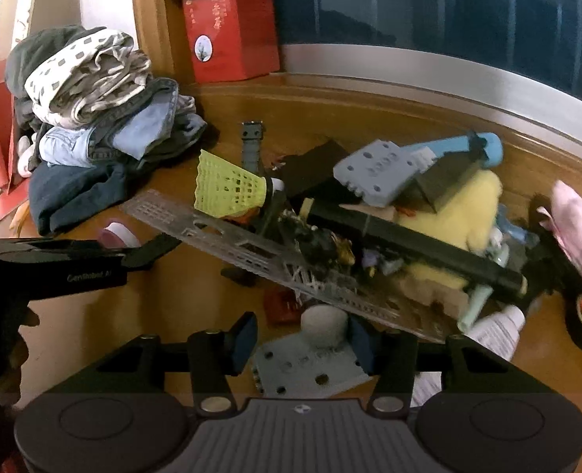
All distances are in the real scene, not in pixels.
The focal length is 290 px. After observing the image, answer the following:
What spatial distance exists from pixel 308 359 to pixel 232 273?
8.7 cm

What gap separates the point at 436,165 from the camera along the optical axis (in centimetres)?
18.2

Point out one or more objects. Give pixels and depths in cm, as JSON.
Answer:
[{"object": "matte grey cylinder", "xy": [324, 323], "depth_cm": 14.7}, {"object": "grey holed plate", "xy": [312, 368], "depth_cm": 14.7}]

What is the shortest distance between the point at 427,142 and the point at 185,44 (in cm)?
42.3

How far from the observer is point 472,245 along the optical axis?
0.518 feet

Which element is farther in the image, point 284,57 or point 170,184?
point 284,57

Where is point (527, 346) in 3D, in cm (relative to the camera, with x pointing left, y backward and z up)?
(-15.9, -14.0, -7.3)

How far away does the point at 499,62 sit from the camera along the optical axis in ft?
0.80

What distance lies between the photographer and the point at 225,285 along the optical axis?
0.21 metres

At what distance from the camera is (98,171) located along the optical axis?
0.31 meters

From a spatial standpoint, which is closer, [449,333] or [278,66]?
[449,333]

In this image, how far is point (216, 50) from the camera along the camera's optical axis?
379 mm

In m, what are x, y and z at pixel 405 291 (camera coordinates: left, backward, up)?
(-0.071, -0.170, -0.034)

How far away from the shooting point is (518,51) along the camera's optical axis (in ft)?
0.71

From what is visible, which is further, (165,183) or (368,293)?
(165,183)

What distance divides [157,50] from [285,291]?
0.48m

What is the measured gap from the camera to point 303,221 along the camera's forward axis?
16.6 centimetres

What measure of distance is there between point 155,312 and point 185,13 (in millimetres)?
464
